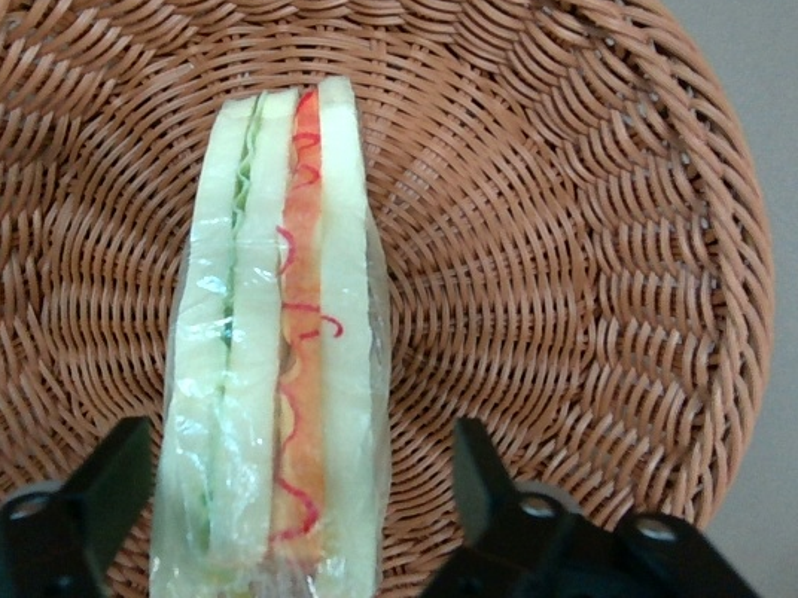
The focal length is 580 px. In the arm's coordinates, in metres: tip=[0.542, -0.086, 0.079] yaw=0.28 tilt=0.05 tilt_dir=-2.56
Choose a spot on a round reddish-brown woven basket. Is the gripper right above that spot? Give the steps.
Round reddish-brown woven basket: pixel (565, 189)
Where the gripper would land: (306, 433)
Error right in the image ≈ 0.091 m
Error up in the image ≈ 0.062 m
Image right, in the arm's axes = (cos(yaw), sin(yaw)) = (cos(0.28), sin(0.28)) = (0.961, 0.276)
Image up, in the arm's axes = (-sin(yaw), cos(yaw)) = (-0.276, 0.961)
Move = error right × image right + error up × image up = 0.091 × (0.961, 0.276) + 0.062 × (-0.276, 0.961) = (0.070, 0.085) m
New position = tip + move = (0.542, -0.086) + (0.070, 0.085) = (0.612, -0.001) m
Length of the move = √(0.070² + 0.085²) = 0.110 m
Lined up (within 0.02 m)? 0.110 ≥ 0.02, so no
